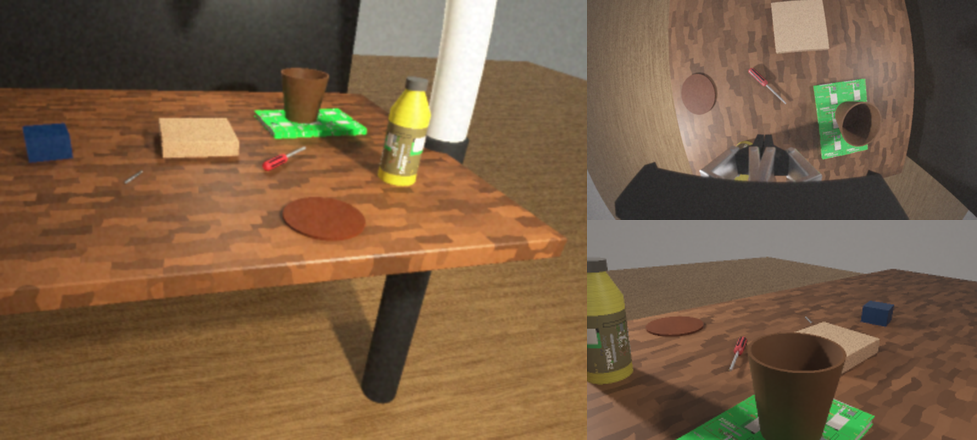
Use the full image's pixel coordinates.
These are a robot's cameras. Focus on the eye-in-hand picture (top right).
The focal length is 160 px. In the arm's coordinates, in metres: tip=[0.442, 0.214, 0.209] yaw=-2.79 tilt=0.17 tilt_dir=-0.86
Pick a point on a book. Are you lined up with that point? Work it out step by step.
Book: at (827, 111)
Spot straight below the gripper: (778, 100)
Offset right in the image ≈ 0.111 m
Offset up in the image ≈ -0.019 m
Image right, in the arm's axes = (cos(yaw), sin(yaw)) = (cos(-2.79), sin(-2.79)) = (-0.939, -0.344)
Image up, in the arm's axes = (-sin(yaw), cos(yaw)) = (0.344, -0.939)
Move = offset right · image right + offset up · image up = 0.111 · (-0.939, -0.344) + (-0.019) · (0.344, -0.939) = (-0.111, -0.020) m
New position = tip + move = (0.442, 0.214) + (-0.111, -0.020) = (0.331, 0.194) m
Length of the move = √((-0.111)² + (-0.020)²) = 0.113 m
Lined up (within 0.02 m)? 0.113 ≥ 0.02, so no
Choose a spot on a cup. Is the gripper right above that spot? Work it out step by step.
Cup: at (858, 122)
Spot straight below the gripper: (778, 100)
Offset right in the image ≈ 0.186 m
Offset up in the image ≈ -0.039 m
Image right, in the arm's axes = (cos(yaw), sin(yaw)) = (cos(-2.79), sin(-2.79)) = (-0.939, -0.344)
Image up, in the arm's axes = (-sin(yaw), cos(yaw)) = (0.344, -0.939)
Move = offset right · image right + offset up · image up = 0.186 · (-0.939, -0.344) + (-0.039) · (0.344, -0.939) = (-0.188, -0.027) m
New position = tip + move = (0.442, 0.214) + (-0.188, -0.027) = (0.254, 0.187) m
Length of the move = √((-0.188)² + (-0.027)²) = 0.190 m
Lined up (within 0.02 m)? 0.190 ≥ 0.02, so no
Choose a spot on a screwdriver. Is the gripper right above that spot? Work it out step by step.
Screwdriver: at (762, 81)
Spot straight below the gripper: (778, 100)
Offset right in the image ≈ -0.034 m
Offset up in the image ≈ 0.042 m
Image right, in the arm's axes = (cos(yaw), sin(yaw)) = (cos(-2.79), sin(-2.79)) = (-0.939, -0.344)
Image up, in the arm's axes = (-sin(yaw), cos(yaw)) = (0.344, -0.939)
Move = offset right · image right + offset up · image up = -0.034 · (-0.939, -0.344) + 0.042 · (0.344, -0.939) = (0.046, -0.028) m
New position = tip + move = (0.442, 0.214) + (0.046, -0.028) = (0.488, 0.186) m
Length of the move = √(0.046² + (-0.028)²) = 0.054 m
Lined up (within 0.02 m)? 0.054 ≥ 0.02, so no
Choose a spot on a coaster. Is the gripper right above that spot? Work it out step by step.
Coaster: at (698, 94)
Spot straight below the gripper: (778, 100)
Offset right in the image ≈ -0.201 m
Offset up in the image ≈ 0.013 m
Image right, in the arm's axes = (cos(yaw), sin(yaw)) = (cos(-2.79), sin(-2.79)) = (-0.939, -0.344)
Image up, in the arm's axes = (-sin(yaw), cos(yaw)) = (0.344, -0.939)
Move = offset right · image right + offset up · image up = -0.201 · (-0.939, -0.344) + 0.013 · (0.344, -0.939) = (0.193, 0.057) m
New position = tip + move = (0.442, 0.214) + (0.193, 0.057) = (0.635, 0.271) m
Length of the move = √(0.193² + 0.057²) = 0.201 m
Lined up (within 0.02 m)? 0.201 ≥ 0.02, so no
